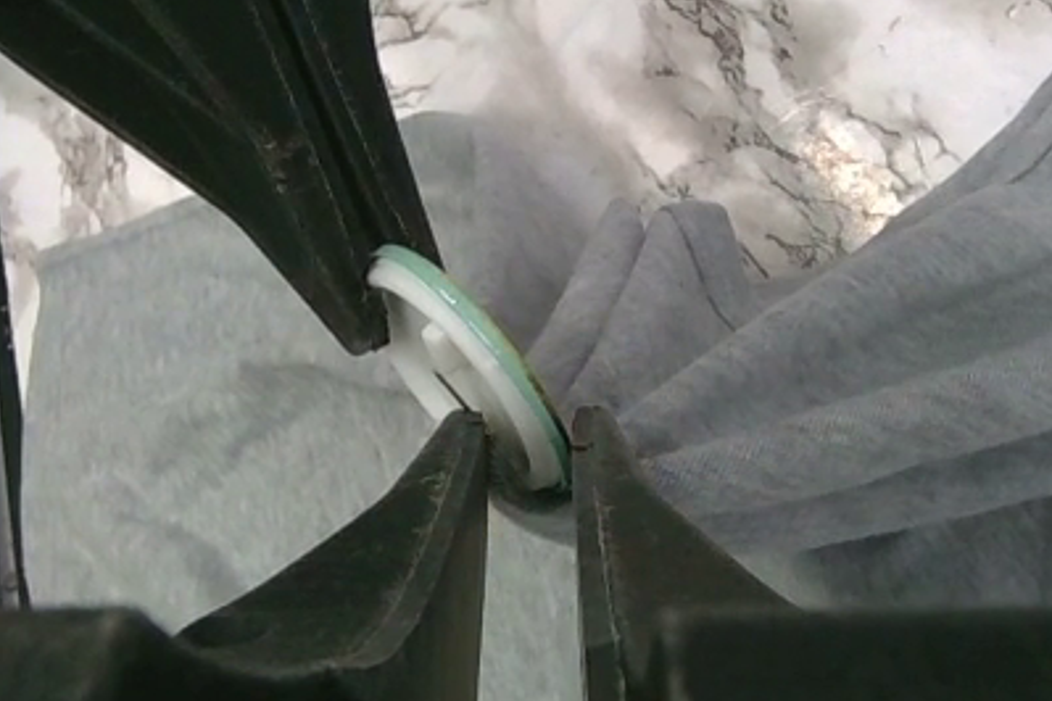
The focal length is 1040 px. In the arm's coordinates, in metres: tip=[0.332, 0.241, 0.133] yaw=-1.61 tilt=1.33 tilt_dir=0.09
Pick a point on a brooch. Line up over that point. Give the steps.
Brooch: at (460, 349)
Spot straight below the gripper: (531, 432)
Gap right in the picture ≈ 0.001 m
Gap up in the picture ≈ 0.006 m
Picture right, in the arm's axes = (cos(yaw), sin(yaw)) = (cos(-1.61), sin(-1.61)) = (-0.039, -0.999)
Picture up, in the arm's axes = (-sin(yaw), cos(yaw)) = (0.999, -0.039)
Move = gap right × picture right + gap up × picture up = 0.001 × (-0.039, -0.999) + 0.006 × (0.999, -0.039) = (0.006, -0.001) m
New position = tip + move = (0.332, 0.241) + (0.006, -0.001) = (0.338, 0.240) m
Length of the move = √(0.006² + (-0.001)²) = 0.006 m
Lined up before the move (within 0.02 m)? 0.006 < 0.02, so yes
